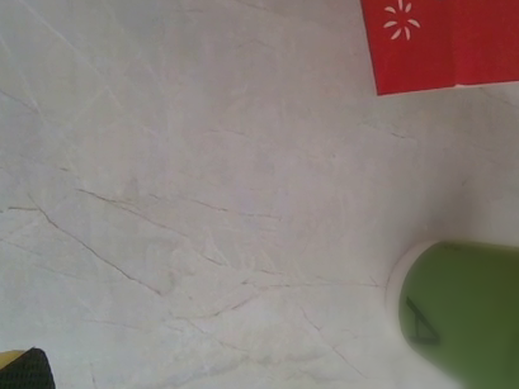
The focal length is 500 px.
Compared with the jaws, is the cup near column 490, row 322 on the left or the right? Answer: right
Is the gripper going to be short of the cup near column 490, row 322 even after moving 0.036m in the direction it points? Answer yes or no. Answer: yes
